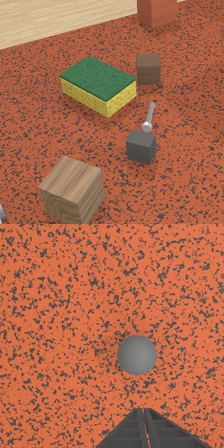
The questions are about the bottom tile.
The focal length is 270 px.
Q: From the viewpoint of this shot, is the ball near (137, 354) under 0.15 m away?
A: Nope.
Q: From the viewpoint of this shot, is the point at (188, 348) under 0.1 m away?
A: Nope.
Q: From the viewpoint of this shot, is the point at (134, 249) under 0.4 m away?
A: Yep.
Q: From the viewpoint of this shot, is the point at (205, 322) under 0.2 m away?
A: Nope.
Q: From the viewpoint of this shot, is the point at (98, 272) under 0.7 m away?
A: Yep.
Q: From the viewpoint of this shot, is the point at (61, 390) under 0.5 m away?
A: Yep.
